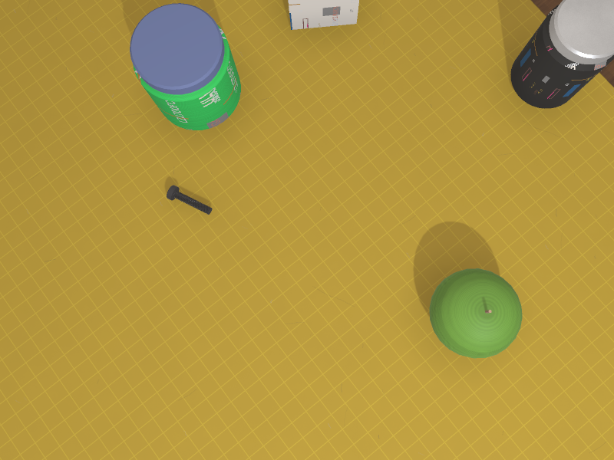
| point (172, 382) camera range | 547mm |
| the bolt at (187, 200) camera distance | 566mm |
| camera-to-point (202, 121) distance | 562mm |
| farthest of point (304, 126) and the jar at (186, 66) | point (304, 126) |
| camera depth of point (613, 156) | 576mm |
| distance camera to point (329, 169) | 580mm |
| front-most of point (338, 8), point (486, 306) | point (486, 306) |
